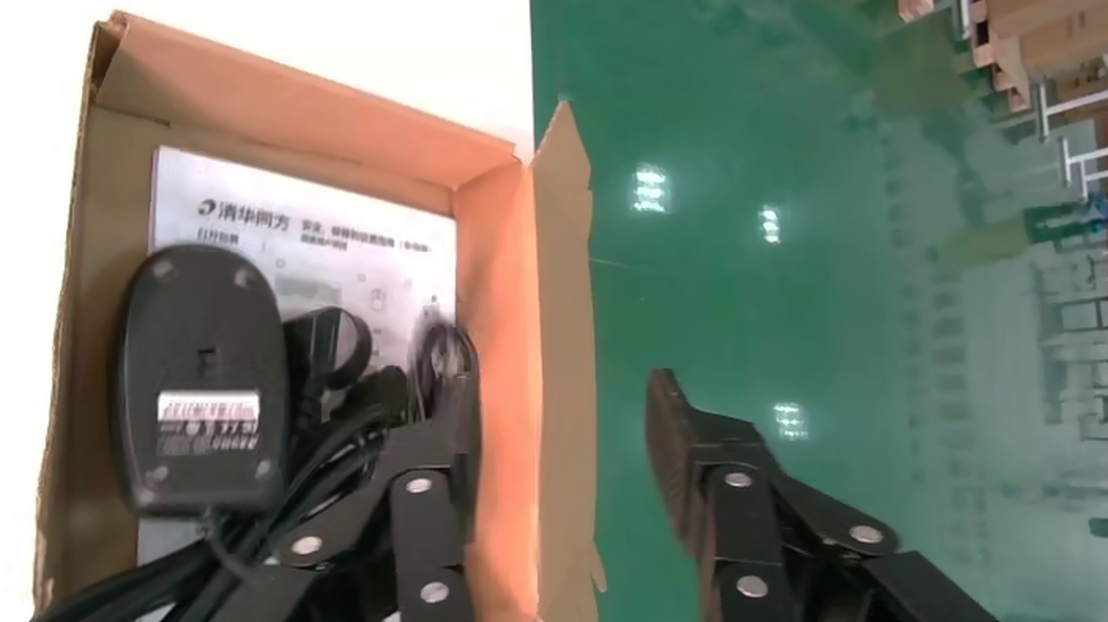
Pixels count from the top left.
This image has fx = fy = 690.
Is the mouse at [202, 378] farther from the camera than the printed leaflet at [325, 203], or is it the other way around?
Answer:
printed leaflet
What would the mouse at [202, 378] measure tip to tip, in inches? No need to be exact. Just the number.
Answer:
4
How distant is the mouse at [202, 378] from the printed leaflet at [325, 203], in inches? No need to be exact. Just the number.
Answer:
4
